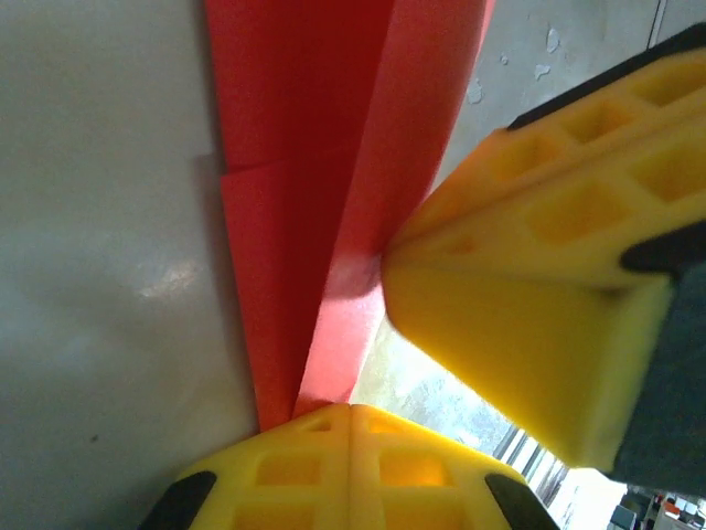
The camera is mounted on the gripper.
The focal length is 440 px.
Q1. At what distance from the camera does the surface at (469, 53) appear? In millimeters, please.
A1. 64 millimeters

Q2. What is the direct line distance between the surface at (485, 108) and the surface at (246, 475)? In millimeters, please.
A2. 99 millimeters

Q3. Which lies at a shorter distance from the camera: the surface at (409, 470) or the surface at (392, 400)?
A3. the surface at (409, 470)

